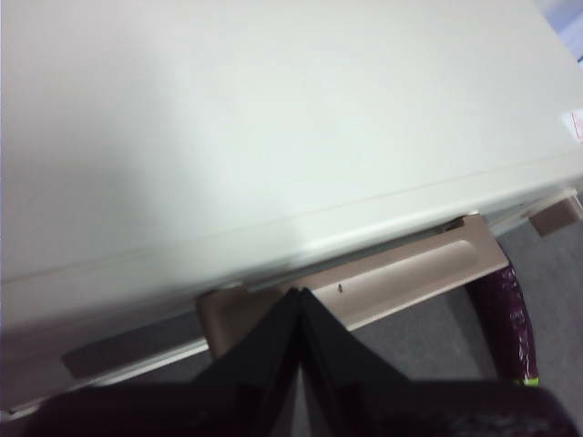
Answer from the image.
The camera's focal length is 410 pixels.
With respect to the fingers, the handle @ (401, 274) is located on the right.
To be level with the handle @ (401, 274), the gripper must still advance 3.3 cm.
